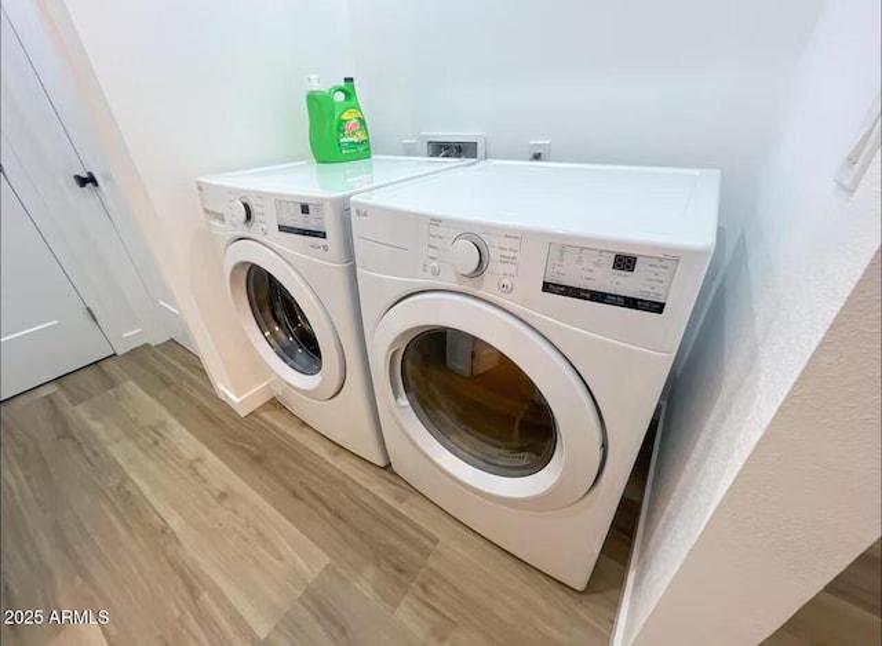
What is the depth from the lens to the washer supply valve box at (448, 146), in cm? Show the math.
Opposite edges: (421, 144), (485, 146)
True size parallel to the image plane: about 21.6 cm
Apparent size = sqrt((485 - 421)^2 + (146 - 144)^2) = 64 px
Focal length: about 360 px
Depth = focal length * true size / apparent size = 360 * 21.6 / 64 = 121.5 cm
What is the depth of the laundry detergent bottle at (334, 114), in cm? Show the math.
Opposite edges: (346, 76), (346, 162)
True size parallel to the image plane: about 27.4 cm
Apparent size = 162 - 76 = 86 px
Depth = focal length * true size / apparent size = 360 * 27.4 / 86 = 114.7 cm
